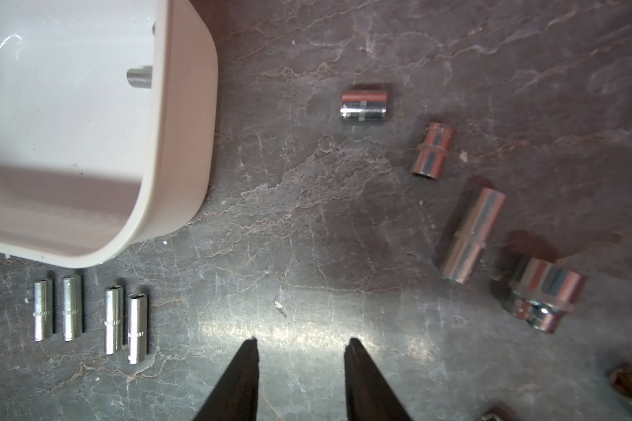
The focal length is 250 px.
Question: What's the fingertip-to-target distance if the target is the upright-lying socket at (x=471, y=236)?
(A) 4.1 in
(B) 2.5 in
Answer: A

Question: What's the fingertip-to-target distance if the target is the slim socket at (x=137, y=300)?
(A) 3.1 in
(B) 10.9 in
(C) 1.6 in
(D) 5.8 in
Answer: D

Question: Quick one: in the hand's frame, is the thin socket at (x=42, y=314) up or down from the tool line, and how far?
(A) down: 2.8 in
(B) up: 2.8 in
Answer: A

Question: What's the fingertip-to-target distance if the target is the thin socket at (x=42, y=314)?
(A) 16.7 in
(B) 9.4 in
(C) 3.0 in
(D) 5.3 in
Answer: B

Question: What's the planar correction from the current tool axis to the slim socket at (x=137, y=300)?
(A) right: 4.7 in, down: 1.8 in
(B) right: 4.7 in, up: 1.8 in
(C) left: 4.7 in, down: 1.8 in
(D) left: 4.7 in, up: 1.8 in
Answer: C

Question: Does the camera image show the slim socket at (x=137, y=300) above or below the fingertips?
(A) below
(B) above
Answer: B

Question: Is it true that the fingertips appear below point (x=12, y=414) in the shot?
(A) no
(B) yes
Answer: A

